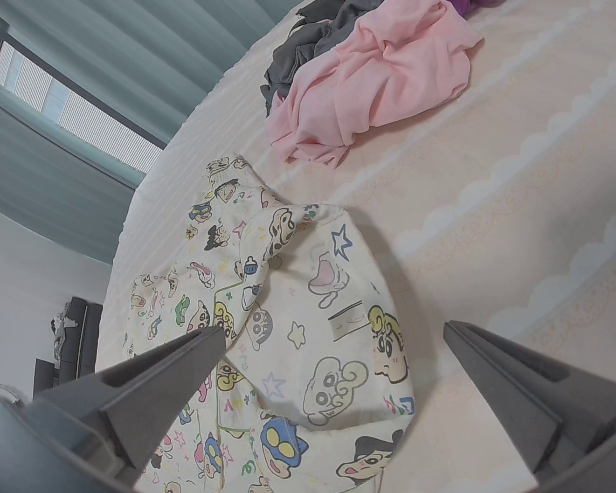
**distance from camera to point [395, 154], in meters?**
0.187 m or so.

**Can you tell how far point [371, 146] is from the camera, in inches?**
Estimated at 8.2 in.

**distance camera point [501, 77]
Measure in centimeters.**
Estimated at 13.4 cm.

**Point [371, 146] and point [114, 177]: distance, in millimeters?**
~1997 mm

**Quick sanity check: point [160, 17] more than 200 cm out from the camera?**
nope

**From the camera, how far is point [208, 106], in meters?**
Roughly 0.798 m.

